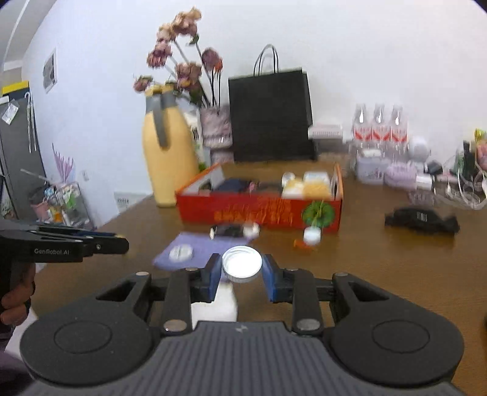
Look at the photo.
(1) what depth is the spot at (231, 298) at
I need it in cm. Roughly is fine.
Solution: In this image, the depth of the spot at (231, 298) is roughly 26 cm.
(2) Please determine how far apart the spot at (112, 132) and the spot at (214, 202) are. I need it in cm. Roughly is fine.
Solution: A straight line from the spot at (112, 132) to the spot at (214, 202) would be 108 cm long.
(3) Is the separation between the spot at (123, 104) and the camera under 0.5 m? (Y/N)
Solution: N
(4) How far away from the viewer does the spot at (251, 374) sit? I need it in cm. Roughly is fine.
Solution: Looking through the camera, the spot at (251, 374) is about 4 cm away.
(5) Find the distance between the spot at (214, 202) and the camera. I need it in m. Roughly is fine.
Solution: The camera is separated from the spot at (214, 202) by 0.43 m.
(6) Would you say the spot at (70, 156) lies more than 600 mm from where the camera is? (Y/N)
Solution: Y
